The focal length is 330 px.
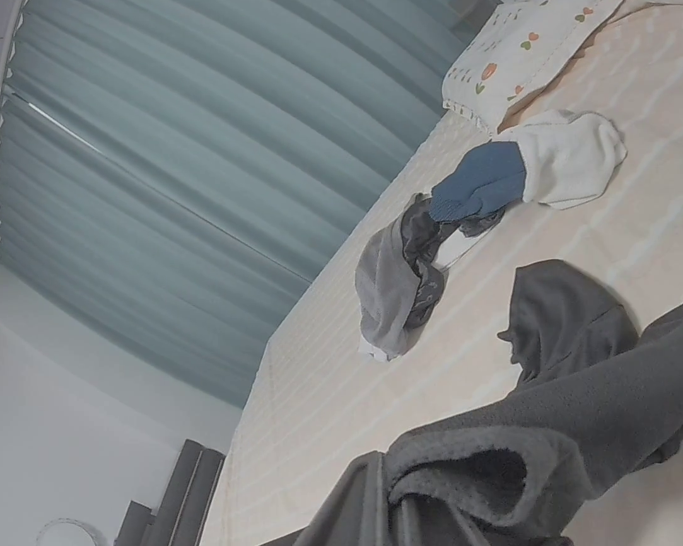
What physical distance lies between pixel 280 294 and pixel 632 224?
1.946m

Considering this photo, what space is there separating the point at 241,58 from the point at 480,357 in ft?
5.362

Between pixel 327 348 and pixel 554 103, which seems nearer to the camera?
pixel 554 103

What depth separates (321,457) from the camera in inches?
22.47

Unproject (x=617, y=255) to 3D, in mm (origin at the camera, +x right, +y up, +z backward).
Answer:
(268, 20, -253)

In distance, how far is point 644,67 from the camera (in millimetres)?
304

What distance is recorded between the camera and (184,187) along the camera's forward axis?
5.723 ft

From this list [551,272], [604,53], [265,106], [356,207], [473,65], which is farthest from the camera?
[356,207]

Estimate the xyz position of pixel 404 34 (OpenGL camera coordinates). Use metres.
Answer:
(0.262, 1.097, -1.287)

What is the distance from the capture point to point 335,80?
1395 millimetres

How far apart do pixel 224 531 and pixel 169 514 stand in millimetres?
1761

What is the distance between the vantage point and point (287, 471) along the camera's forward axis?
2.180ft

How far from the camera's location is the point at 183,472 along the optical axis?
225.1 centimetres

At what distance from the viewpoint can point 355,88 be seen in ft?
4.606

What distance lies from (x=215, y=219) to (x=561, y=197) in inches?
71.07

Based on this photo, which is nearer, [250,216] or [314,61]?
[314,61]

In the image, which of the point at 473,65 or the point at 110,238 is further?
the point at 110,238

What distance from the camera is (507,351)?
0.328 meters

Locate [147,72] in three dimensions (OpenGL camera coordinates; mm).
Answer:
(-1023, 1026, -1421)

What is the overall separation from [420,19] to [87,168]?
2034 mm

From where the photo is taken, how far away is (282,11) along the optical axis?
4.082 ft

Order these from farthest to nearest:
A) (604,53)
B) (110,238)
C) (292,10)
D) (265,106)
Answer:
1. (110,238)
2. (265,106)
3. (292,10)
4. (604,53)

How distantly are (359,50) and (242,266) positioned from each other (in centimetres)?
135.1
